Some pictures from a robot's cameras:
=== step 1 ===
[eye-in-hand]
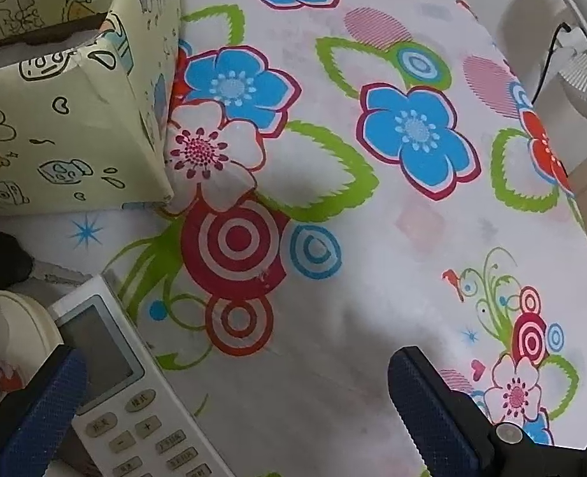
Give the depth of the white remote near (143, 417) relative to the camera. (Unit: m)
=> 0.128m
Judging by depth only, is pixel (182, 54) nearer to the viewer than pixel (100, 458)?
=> No
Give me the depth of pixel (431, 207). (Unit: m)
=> 0.203m
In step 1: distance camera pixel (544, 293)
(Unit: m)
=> 0.193m
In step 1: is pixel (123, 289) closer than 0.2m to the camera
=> Yes
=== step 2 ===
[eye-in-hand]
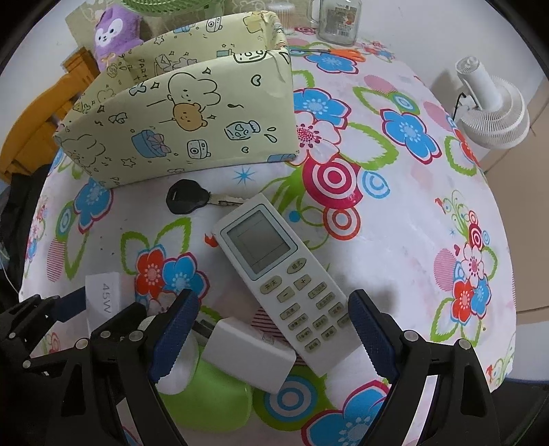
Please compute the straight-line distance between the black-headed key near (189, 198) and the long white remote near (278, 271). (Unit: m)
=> 0.095m
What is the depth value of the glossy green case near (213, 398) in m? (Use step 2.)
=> 0.107m
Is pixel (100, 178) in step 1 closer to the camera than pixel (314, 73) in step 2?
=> Yes
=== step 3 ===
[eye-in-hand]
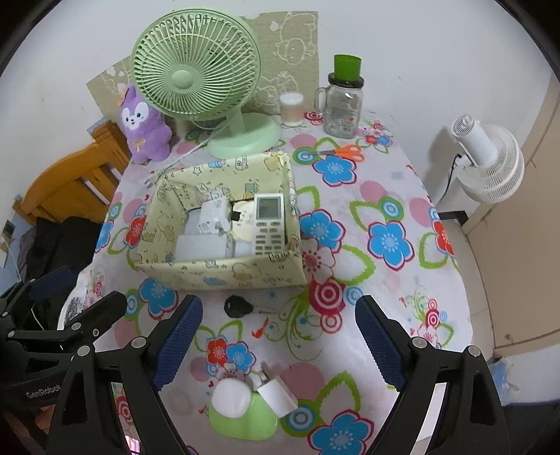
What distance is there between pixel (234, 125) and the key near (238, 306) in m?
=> 0.362m
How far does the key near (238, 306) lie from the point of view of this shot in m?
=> 0.277m
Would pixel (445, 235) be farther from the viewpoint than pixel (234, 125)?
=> No
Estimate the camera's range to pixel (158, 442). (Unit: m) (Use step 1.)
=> 0.125m
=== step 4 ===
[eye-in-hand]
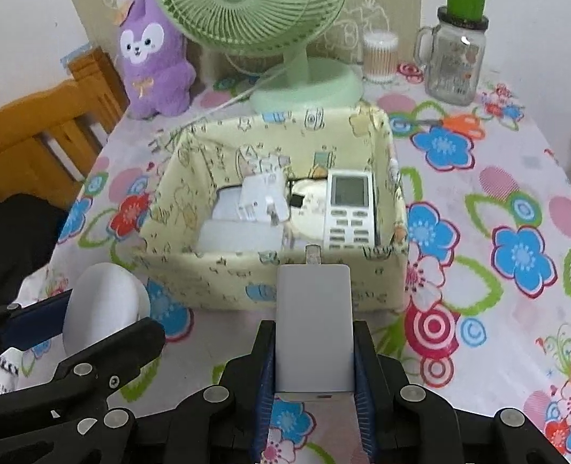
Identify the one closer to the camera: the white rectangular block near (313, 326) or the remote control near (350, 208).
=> The white rectangular block
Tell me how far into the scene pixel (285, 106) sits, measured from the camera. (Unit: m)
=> 0.438m
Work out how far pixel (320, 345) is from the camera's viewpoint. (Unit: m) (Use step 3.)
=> 0.246m
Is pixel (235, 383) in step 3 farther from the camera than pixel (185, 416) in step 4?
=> Yes
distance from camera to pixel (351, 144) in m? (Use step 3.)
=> 0.410m
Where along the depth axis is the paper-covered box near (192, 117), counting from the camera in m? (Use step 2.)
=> 0.110m
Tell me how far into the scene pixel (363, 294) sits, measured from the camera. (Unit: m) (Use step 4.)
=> 0.232m
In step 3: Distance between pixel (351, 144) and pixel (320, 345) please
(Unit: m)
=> 0.388m
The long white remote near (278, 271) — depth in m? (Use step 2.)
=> 0.125m
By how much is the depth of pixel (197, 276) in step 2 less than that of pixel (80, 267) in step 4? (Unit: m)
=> 0.217m
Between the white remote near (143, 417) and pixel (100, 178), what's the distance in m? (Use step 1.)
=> 0.095m
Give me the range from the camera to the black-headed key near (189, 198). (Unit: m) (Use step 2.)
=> 0.160m
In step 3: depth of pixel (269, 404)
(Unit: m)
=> 0.187m
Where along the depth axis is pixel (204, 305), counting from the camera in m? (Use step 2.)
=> 0.138m
